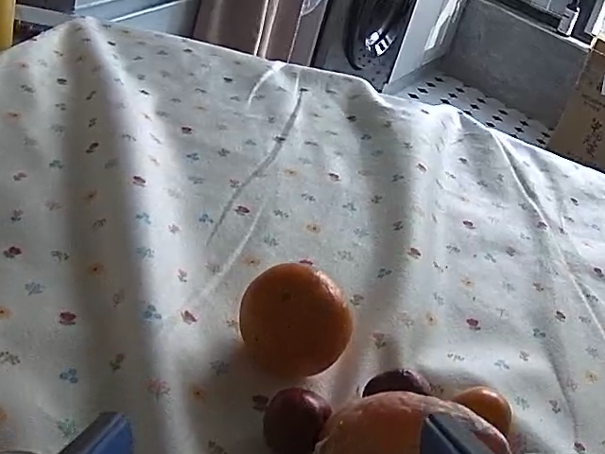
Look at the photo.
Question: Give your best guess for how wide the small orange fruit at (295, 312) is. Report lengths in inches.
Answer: 1.7

